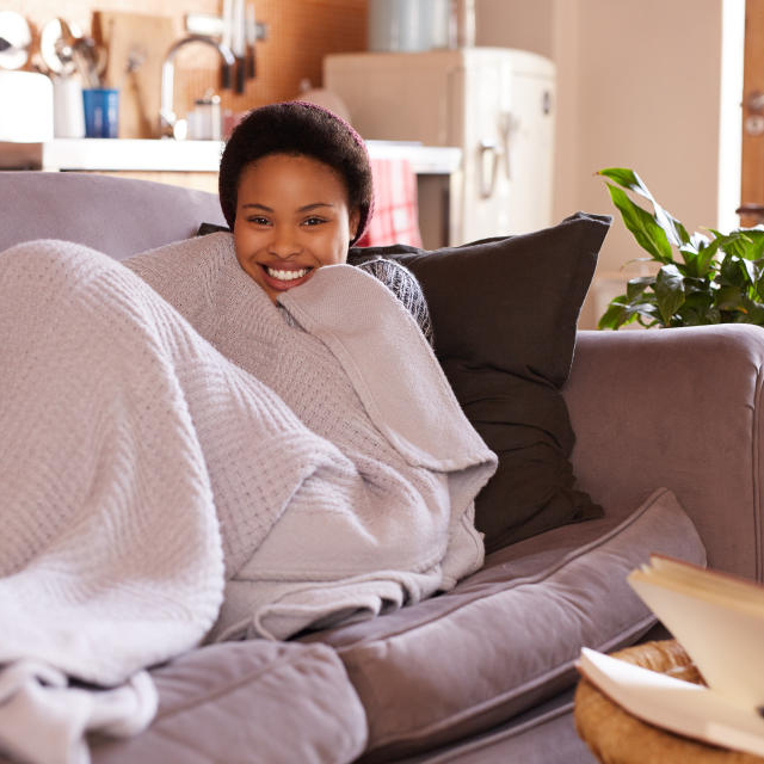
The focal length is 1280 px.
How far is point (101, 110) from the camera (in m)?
3.822
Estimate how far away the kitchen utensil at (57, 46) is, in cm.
391.4
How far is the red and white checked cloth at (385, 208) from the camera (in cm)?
401.2
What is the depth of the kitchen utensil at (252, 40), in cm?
460.4
